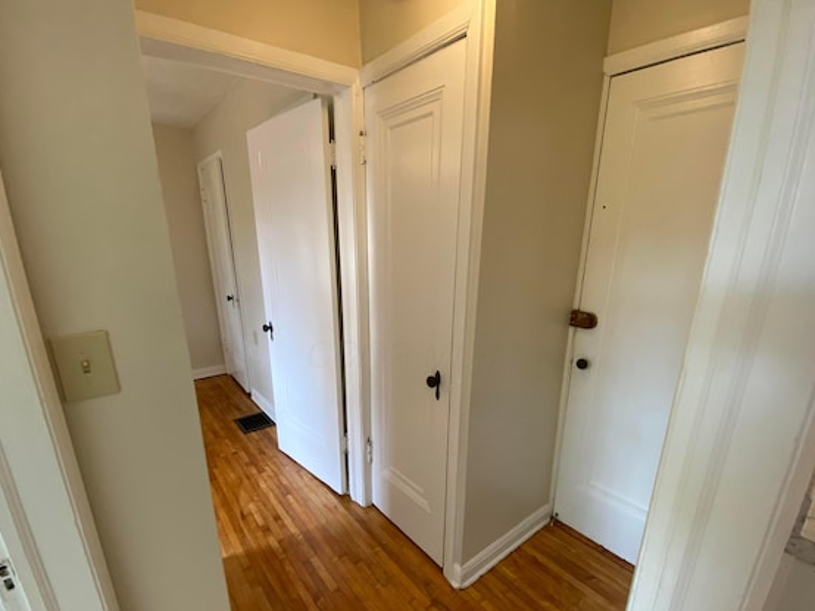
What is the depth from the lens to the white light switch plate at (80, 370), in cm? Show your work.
Opposite edges: (77, 333), (91, 399)
Real size across the view ≈ 13.1 cm
Size in pixels = √((91 - 77)² + (399 - 333)²) = 67 px
Focal length ≈ 390 px
Distance from the camera = focal length × real size / size in pixels = 390 × 13.1 / 67 = 76.3 cm
